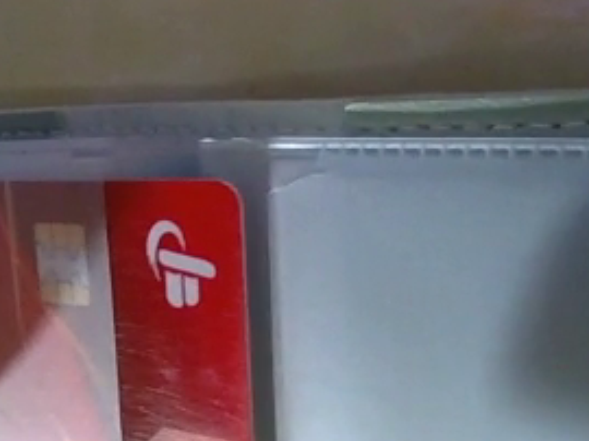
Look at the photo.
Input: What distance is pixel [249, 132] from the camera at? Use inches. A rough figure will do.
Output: 4 inches from the camera.
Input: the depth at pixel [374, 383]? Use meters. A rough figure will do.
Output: About 0.09 meters from the camera.
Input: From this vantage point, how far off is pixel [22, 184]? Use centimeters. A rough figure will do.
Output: The depth is 11 centimeters.
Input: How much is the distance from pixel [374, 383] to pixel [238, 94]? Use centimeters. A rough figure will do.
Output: That's roughly 4 centimeters.
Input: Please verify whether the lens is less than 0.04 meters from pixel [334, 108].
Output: No
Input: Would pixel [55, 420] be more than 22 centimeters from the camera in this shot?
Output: No
